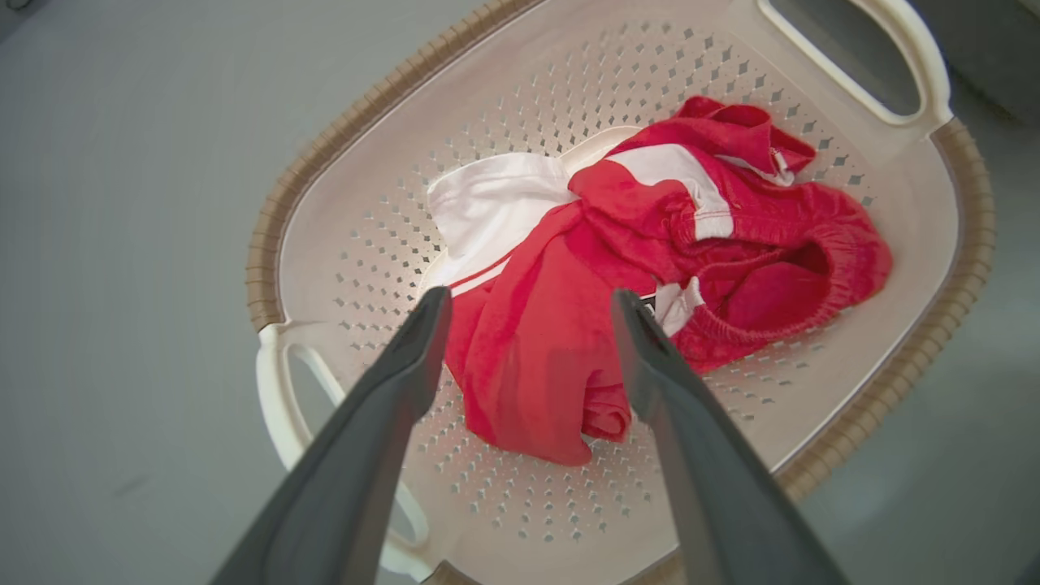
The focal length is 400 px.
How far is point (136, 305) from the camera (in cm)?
35.0
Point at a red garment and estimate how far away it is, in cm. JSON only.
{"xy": [764, 254], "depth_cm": 24.7}
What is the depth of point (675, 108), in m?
0.276
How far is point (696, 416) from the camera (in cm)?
6.9
